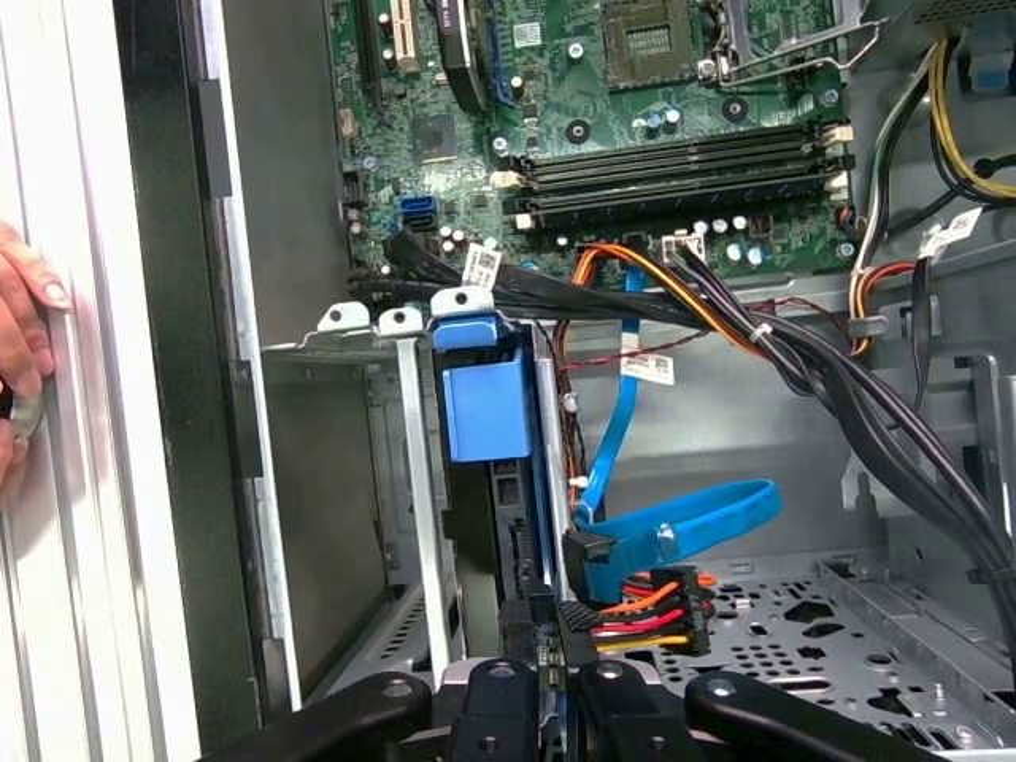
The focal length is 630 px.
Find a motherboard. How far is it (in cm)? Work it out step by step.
Location: (531, 130)
Endpoints: (342, 138), (848, 138)
Apparent size = 848 - 342 = 506 px
Physical size ≈ 24.1 cm
Distance = focal length · physical size / apparent size = 630 · 24.1 / 506 = 30.0 cm
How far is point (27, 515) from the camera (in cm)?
36.6
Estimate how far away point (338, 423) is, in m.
0.290
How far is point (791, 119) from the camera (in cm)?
29.8
